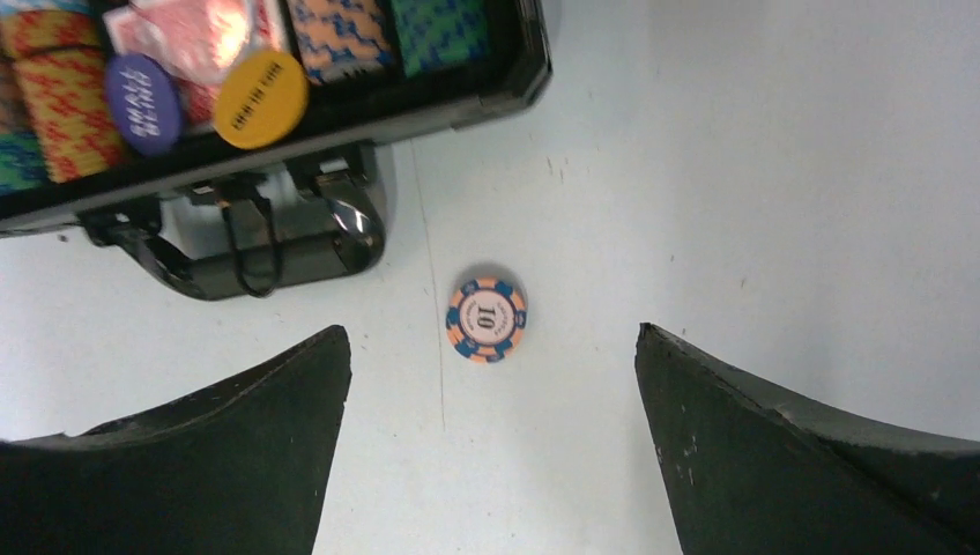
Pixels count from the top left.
Right or left: which way to slide the gripper toward the yellow disc? Answer: Left
